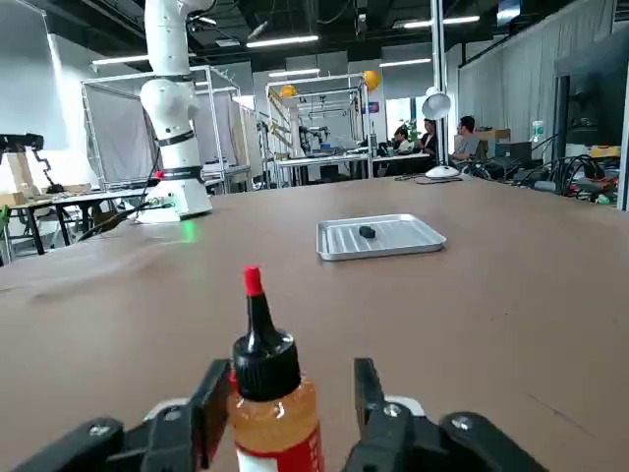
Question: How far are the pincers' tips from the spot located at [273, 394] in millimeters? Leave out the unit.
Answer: 35

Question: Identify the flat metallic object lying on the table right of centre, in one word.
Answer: Tray

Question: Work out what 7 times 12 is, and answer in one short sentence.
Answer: Seven times twelve is 84.

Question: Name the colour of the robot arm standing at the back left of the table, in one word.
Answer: White

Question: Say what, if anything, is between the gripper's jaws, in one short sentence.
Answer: A small bottle with a black cap and a red tip is between the jaws.

